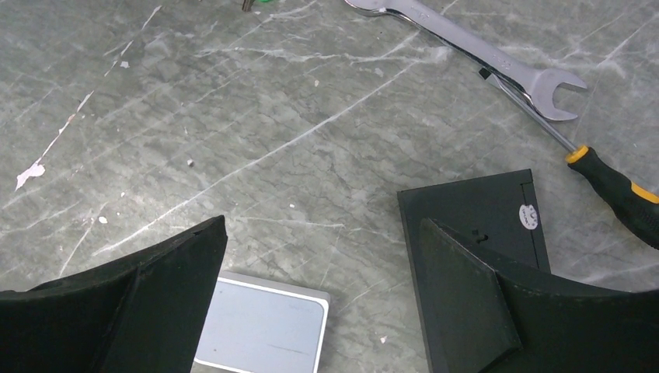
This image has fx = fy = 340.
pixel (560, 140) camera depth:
10.7 inches.
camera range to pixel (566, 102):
10.9 inches.
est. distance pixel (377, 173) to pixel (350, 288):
3.9 inches.
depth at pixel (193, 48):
11.9 inches.
